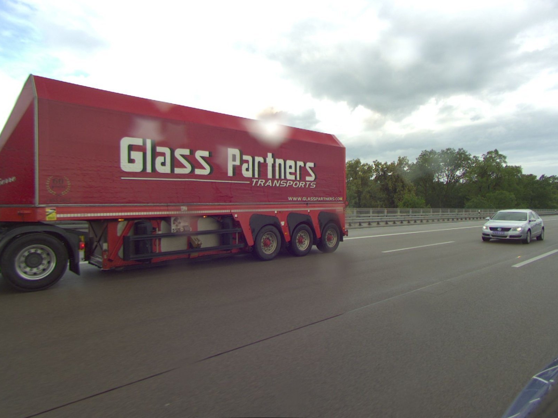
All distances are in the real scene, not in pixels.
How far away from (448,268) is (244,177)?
5.46 m

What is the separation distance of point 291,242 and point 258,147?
2.92 m

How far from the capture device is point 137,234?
760 centimetres

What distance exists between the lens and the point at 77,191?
634 cm

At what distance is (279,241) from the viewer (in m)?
10.1

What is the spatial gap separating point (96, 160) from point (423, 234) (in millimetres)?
17077

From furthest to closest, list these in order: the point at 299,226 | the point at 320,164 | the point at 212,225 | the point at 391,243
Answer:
the point at 391,243
the point at 320,164
the point at 299,226
the point at 212,225

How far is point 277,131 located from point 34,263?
660 cm

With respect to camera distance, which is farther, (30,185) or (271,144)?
(271,144)

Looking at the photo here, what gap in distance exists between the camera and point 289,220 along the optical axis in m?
10.1

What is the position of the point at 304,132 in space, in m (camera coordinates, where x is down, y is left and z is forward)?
(-2.33, -0.80, 11.00)

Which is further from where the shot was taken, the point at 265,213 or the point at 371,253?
the point at 371,253

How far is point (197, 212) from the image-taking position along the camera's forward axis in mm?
8100

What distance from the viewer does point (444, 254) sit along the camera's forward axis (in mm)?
11044

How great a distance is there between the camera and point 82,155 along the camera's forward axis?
21.0 ft

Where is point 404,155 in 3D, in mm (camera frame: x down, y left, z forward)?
(-10876, -26372, 73826)

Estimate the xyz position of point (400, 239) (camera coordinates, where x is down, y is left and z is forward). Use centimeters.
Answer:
(133, -550, 1598)

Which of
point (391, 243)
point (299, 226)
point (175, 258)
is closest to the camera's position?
point (175, 258)

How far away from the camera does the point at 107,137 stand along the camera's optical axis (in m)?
6.73

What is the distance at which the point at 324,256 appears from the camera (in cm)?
1034

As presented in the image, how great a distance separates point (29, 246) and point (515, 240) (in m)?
18.0

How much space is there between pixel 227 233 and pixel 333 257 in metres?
3.09

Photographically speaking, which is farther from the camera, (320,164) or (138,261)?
(320,164)
